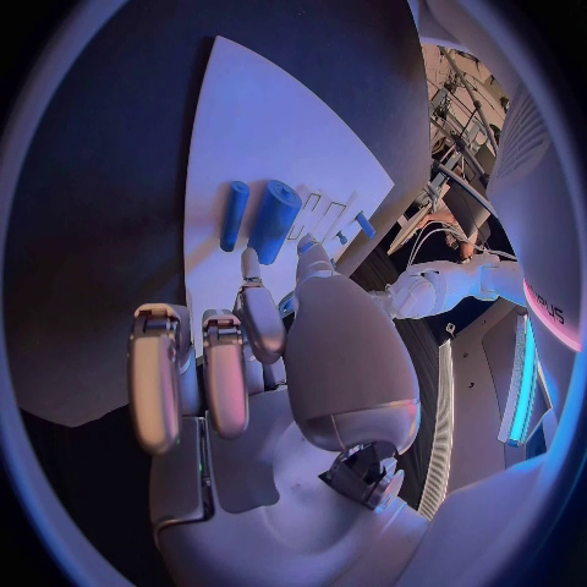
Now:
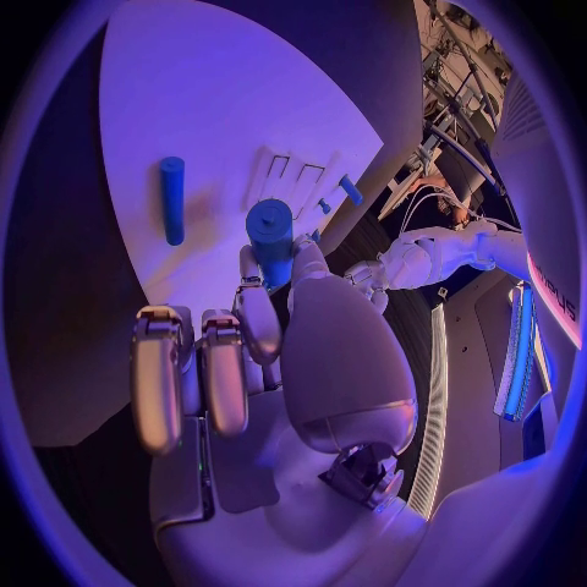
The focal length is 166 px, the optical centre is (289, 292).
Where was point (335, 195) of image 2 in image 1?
[351, 228]
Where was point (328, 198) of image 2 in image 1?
[345, 231]
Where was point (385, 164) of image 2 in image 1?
[395, 202]
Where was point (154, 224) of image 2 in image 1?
[212, 231]
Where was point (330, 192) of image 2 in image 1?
[347, 226]
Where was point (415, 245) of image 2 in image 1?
[421, 277]
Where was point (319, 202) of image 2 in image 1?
[338, 234]
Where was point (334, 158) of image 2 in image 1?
[352, 197]
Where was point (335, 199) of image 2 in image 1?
[351, 232]
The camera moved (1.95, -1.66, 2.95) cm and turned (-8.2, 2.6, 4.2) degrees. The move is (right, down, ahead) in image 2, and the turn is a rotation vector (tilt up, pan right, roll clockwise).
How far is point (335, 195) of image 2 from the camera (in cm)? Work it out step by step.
Match in image 1: (351, 228)
Lens distortion: too large to triangulate
Depth by eye ~ 28.1 cm
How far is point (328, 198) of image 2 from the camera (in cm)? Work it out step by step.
Match in image 1: (345, 231)
Lens distortion: too large to triangulate
Depth by eye ~ 27.0 cm
